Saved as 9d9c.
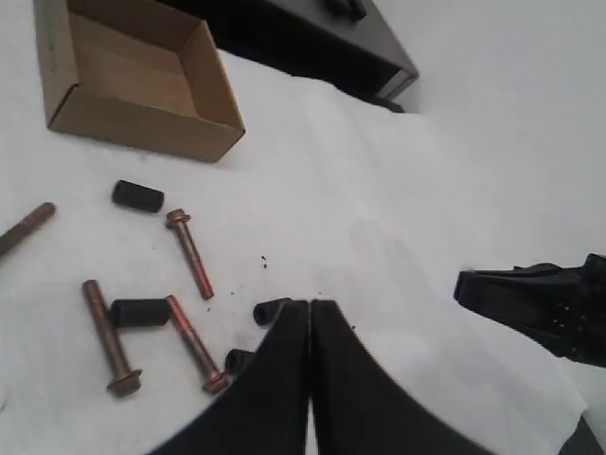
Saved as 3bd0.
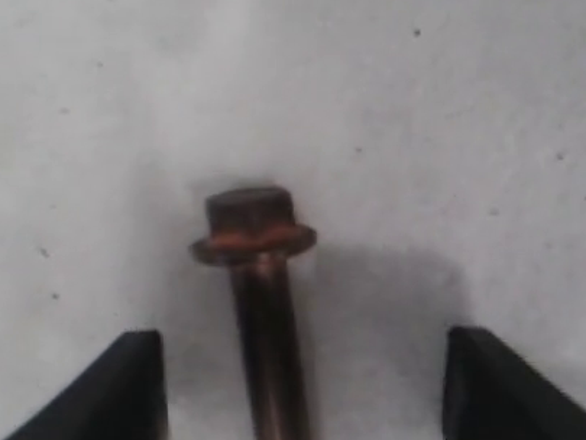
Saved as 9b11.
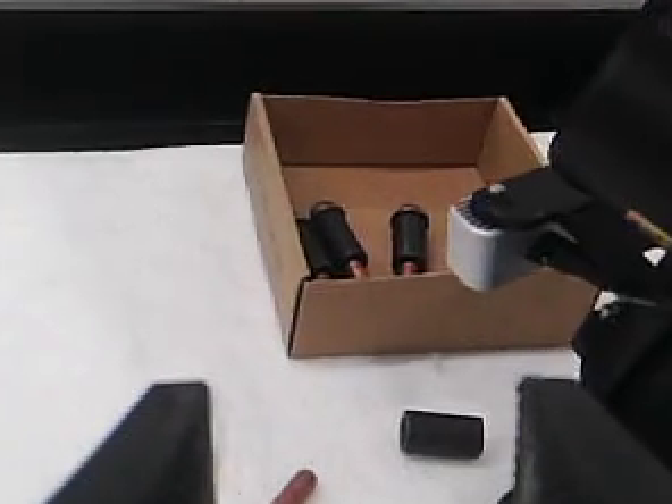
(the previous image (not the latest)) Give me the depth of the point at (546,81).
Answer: 5.0 in.
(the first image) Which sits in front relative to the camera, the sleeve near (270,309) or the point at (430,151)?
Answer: The sleeve near (270,309).
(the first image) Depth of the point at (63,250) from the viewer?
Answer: 11.9 in.
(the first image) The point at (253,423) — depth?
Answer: 2.6 in.
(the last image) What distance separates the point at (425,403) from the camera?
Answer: 20.1 in.
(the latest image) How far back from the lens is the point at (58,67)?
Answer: 25.7 in.
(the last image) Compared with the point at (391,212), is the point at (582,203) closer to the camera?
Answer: Yes.
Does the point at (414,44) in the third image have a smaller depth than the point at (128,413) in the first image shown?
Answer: No.
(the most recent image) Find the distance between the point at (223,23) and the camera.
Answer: 26.3 in.
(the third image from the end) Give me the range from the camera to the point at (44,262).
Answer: 11.5 in.
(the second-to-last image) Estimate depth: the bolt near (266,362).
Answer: 4.8 in.
